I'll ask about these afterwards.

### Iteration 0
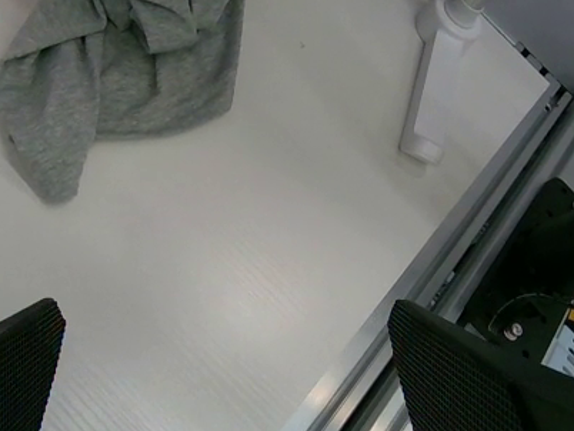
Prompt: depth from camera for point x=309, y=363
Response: 0.357 m


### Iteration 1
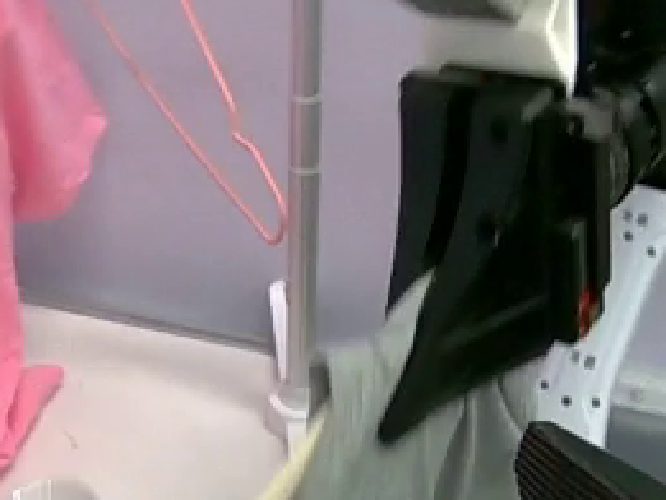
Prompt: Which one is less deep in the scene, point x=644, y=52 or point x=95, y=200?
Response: point x=644, y=52

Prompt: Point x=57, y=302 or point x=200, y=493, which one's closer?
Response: point x=200, y=493

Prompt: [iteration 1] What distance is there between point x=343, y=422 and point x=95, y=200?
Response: 0.764 m

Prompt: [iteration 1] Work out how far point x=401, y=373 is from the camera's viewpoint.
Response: 0.341 m


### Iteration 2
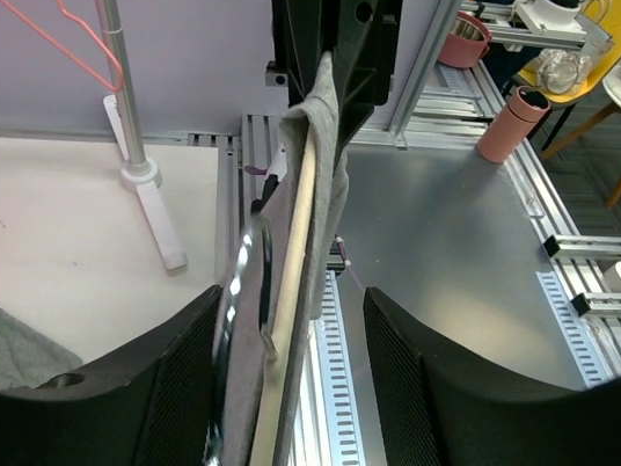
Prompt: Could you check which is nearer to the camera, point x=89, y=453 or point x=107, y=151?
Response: point x=89, y=453

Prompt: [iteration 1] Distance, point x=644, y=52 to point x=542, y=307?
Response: 0.105 m

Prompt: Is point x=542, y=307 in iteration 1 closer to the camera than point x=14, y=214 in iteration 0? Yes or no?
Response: no

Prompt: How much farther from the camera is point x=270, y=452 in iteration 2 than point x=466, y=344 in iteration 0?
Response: 0.028 m

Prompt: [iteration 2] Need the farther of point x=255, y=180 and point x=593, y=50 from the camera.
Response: point x=593, y=50

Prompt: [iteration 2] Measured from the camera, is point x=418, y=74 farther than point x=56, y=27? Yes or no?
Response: yes

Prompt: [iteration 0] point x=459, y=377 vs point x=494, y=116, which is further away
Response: point x=494, y=116

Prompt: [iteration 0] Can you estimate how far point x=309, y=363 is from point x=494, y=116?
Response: 0.335 m

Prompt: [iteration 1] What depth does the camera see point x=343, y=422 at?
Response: 0.323 m

